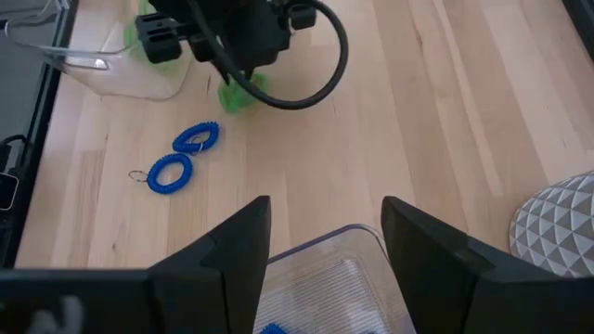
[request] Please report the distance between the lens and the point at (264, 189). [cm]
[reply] around 34.9 cm
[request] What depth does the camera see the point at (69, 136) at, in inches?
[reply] around 16.0 in
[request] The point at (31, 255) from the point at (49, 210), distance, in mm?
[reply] around 55 mm
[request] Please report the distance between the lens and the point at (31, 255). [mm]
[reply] around 352 mm
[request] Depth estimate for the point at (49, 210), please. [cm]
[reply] around 37.1 cm
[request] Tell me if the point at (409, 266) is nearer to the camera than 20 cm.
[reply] yes
